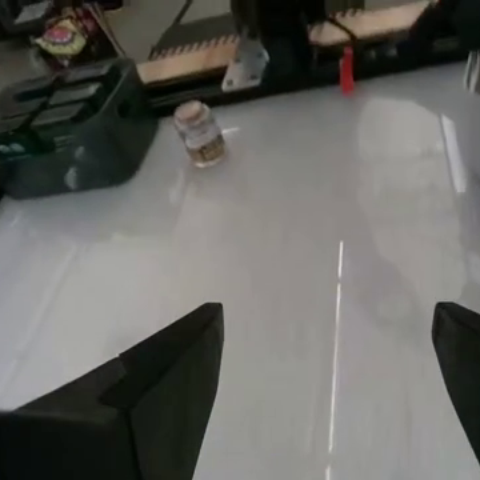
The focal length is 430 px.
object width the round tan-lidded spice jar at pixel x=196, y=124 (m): 0.04
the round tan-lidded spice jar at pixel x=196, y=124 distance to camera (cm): 43
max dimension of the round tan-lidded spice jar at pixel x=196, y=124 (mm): 67
